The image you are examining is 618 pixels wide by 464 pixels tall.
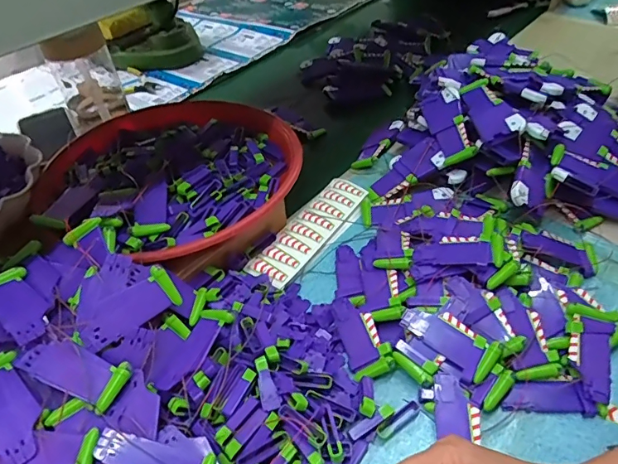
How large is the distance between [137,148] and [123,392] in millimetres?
336

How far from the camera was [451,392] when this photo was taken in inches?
16.36

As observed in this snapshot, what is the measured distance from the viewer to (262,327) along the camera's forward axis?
45.6 centimetres

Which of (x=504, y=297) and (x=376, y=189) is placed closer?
(x=504, y=297)

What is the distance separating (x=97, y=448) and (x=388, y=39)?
2.918ft

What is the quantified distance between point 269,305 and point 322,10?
956 millimetres

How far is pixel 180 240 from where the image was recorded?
47.7 centimetres

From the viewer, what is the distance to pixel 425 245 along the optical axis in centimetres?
51.5

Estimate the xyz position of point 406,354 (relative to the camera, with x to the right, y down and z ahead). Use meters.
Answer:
(0.093, 0.116, 0.444)

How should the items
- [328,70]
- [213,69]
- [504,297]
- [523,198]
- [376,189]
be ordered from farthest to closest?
[213,69] → [328,70] → [376,189] → [523,198] → [504,297]

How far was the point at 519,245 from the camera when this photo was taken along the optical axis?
20.30 inches

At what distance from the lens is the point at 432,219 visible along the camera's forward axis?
0.551 meters

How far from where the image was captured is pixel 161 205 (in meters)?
0.510

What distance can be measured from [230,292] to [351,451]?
19.7 cm

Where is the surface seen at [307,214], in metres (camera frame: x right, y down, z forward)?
(-0.002, -0.023, 0.601)

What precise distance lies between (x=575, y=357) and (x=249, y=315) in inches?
12.06

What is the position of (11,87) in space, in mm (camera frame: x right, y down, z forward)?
(-631, -306, 990)

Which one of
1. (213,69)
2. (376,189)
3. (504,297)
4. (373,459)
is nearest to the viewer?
(373,459)

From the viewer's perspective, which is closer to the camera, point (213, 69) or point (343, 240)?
point (343, 240)

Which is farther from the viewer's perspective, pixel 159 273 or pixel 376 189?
pixel 376 189

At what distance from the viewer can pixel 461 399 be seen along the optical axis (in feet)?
1.350

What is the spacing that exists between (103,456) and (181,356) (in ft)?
0.349

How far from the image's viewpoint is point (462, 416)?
406mm
